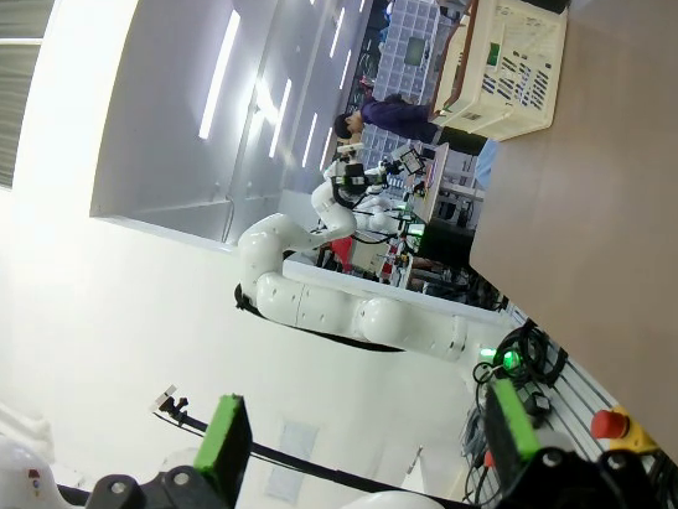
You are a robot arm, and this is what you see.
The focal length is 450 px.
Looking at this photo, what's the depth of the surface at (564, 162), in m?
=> 0.76 metres
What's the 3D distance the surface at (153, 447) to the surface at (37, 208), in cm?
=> 156 centimetres
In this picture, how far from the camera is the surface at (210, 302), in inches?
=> 79 inches
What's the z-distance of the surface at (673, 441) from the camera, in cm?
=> 30 centimetres
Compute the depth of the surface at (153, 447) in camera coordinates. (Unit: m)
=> 2.11 metres
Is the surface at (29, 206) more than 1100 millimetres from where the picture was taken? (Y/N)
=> Y
